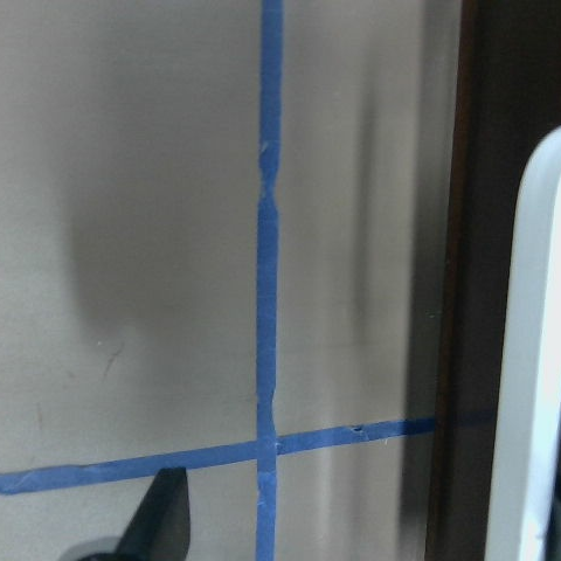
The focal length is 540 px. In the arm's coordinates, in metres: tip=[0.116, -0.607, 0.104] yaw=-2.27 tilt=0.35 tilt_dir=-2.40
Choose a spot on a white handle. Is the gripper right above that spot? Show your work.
White handle: pixel (538, 350)
Spot straight below the gripper: (257, 369)
Gap right in the image ≈ 0.045 m
Gap up in the image ≈ 0.040 m
Image right, in the arm's axes = (cos(yaw), sin(yaw)) = (cos(-2.27), sin(-2.27)) = (-0.644, -0.765)
Image up, in the arm's axes = (-sin(yaw), cos(yaw)) = (0.765, -0.644)
Move = gap right × image right + gap up × image up = 0.045 × (-0.644, -0.765) + 0.040 × (0.765, -0.644) = (0.002, -0.060) m
New position = tip + move = (0.116, -0.607) + (0.002, -0.060) = (0.118, -0.667) m
Length of the move = √(0.002² + (-0.060)²) = 0.060 m
Lined up (within 0.02 m)? 0.060 ≥ 0.02, so no
